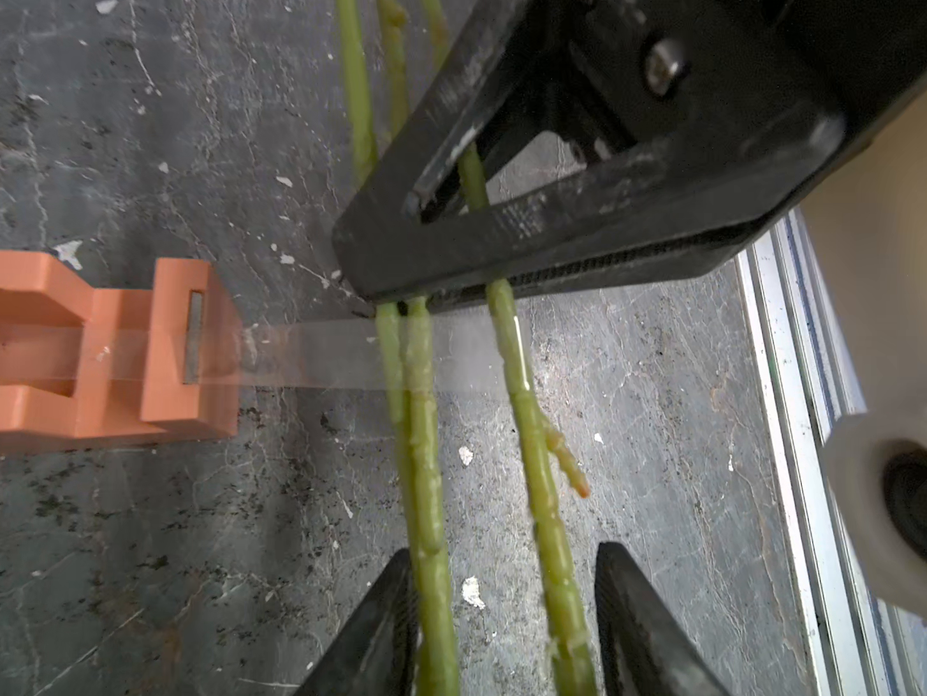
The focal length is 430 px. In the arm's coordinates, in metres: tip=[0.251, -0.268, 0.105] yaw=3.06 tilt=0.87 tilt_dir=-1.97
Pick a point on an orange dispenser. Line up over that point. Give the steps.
Orange dispenser: pixel (65, 304)
Where the gripper would land: (508, 576)
Offset right in the image: about -0.115 m
Offset up in the image: about 0.063 m
Image right, in the arm's axes = (cos(yaw), sin(yaw)) = (cos(3.06), sin(3.06)) = (-0.997, 0.082)
Image up, in the arm's axes = (-sin(yaw), cos(yaw)) = (-0.082, -0.997)
Move = offset right * image right + offset up * image up = -0.115 * (-0.997, 0.082) + 0.063 * (-0.082, -0.997) = (0.109, -0.072) m
Goal = tip + move = (0.251, -0.268) + (0.109, -0.072) = (0.360, -0.340) m
Length of the move = sqrt(0.109^2 + (-0.072)^2) = 0.131 m
Lined up before moving (within 0.02 m)? 0.131 >= 0.02, so no
